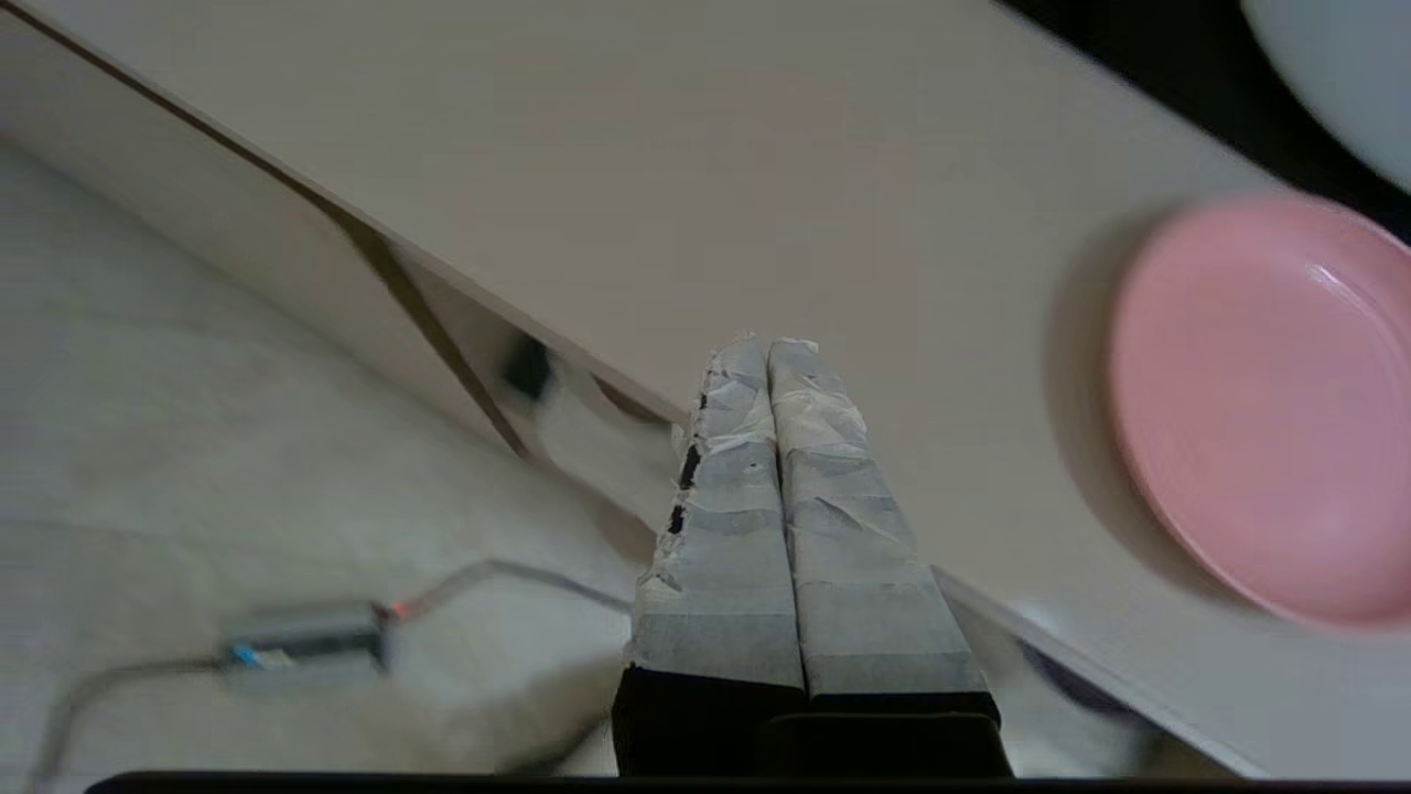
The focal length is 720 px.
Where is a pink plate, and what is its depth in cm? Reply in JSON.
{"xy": [1261, 326], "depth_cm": 34.7}
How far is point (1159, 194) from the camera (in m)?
0.35
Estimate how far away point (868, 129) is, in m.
0.34
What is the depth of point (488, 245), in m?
0.30
